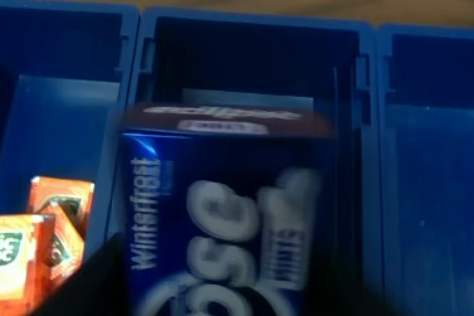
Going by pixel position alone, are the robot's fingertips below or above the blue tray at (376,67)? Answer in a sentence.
In the image, the robot's fingertips are below the blue tray at (376,67).

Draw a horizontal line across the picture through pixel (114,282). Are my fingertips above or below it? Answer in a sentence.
In the picture, the fingertips are above pixel (114,282).

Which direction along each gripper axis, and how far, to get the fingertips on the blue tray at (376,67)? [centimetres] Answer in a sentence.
Head 6.1 centimetres to the right, 0.9 centimetres up and 8.5 centimetres forward.

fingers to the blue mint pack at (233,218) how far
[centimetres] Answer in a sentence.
The blue mint pack at (233,218) is 4.3 centimetres away.

